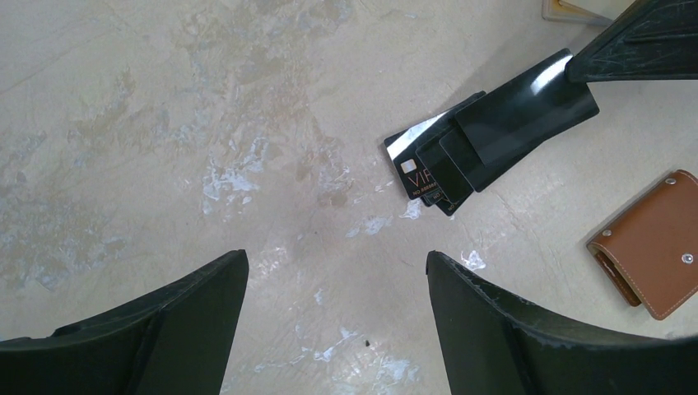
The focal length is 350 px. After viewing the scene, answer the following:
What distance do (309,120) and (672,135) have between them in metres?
0.318

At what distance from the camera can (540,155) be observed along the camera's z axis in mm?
302

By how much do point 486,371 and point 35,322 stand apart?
1.153 ft

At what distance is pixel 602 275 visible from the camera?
30.5 cm

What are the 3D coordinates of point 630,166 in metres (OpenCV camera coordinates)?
(0.242, -0.030, 0.307)

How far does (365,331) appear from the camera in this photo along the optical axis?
11.57 inches

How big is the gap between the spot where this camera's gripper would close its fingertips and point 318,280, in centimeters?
15.1

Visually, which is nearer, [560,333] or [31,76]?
[560,333]

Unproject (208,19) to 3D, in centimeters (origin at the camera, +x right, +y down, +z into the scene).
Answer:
(-12.0, -14.9, 28.8)

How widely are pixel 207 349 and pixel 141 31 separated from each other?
0.939ft

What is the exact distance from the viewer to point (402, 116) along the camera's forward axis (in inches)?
11.66

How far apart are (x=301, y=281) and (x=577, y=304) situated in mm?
238

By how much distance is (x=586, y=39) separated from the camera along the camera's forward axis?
1.001 ft

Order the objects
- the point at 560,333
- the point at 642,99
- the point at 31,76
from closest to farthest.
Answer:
the point at 560,333 < the point at 31,76 < the point at 642,99

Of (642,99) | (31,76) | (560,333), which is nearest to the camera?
(560,333)

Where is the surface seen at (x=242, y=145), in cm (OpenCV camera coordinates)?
(-9.2, -4.5, 28.9)

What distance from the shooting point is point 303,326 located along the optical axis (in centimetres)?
29.1

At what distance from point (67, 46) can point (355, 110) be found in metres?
0.237

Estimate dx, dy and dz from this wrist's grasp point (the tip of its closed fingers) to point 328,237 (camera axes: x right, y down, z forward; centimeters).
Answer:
(-1.4, 0.6, 14.4)

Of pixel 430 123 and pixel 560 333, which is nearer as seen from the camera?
pixel 560 333

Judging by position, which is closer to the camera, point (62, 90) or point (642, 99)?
point (62, 90)

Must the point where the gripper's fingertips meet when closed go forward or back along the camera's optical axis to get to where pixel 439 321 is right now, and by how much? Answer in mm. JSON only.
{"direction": "back", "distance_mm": 21}

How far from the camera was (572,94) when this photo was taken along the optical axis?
0.830 feet

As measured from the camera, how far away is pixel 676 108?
0.309 metres

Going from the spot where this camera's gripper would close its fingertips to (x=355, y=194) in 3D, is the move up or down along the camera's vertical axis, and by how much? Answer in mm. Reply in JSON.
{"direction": "up", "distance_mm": 29}

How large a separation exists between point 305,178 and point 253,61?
0.105 metres

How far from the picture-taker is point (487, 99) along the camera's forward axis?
27.6 centimetres
